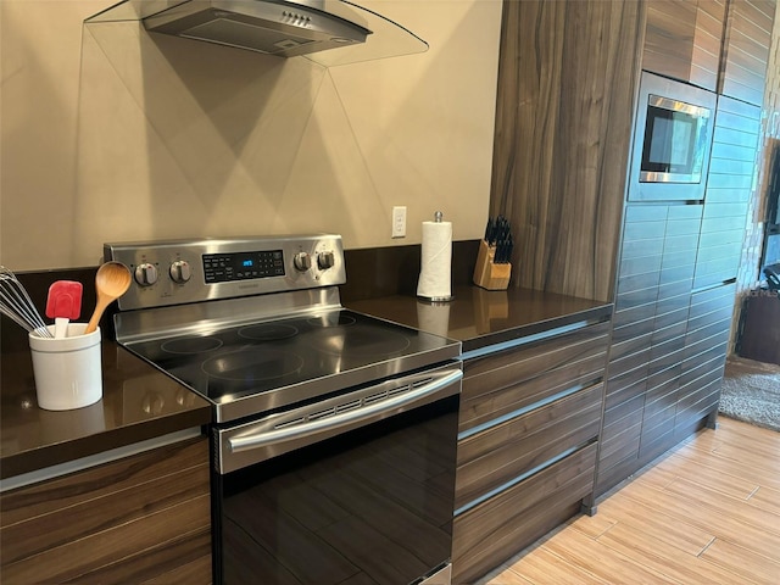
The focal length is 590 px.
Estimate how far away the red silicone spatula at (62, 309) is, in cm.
108.0
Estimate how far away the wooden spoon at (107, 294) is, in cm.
116.0
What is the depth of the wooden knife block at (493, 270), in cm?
229.3
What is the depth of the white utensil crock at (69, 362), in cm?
100.7
